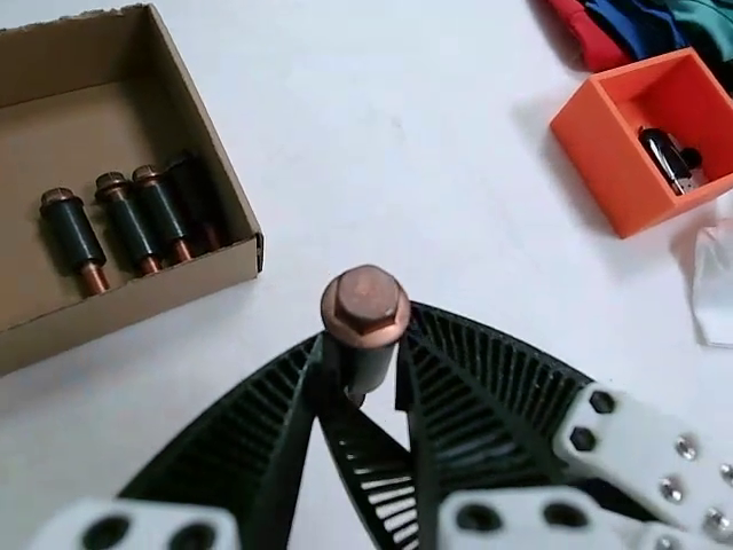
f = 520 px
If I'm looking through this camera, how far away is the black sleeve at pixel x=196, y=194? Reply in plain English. The black sleeve at pixel x=196, y=194 sits about 11.8 inches away.
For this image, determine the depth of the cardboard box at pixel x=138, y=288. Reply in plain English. Close to 9.9 inches.
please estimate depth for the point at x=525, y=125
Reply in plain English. Roughly 15.2 inches.
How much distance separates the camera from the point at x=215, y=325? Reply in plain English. Looks like 11.1 inches.
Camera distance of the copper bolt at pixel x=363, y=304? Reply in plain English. The copper bolt at pixel x=363, y=304 sits about 4.6 inches away.
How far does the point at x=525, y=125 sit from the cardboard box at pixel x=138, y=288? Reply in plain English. Straight line: 11.4 inches.
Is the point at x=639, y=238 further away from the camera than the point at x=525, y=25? no
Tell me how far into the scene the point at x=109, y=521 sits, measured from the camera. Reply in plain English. That's 2.9 inches.
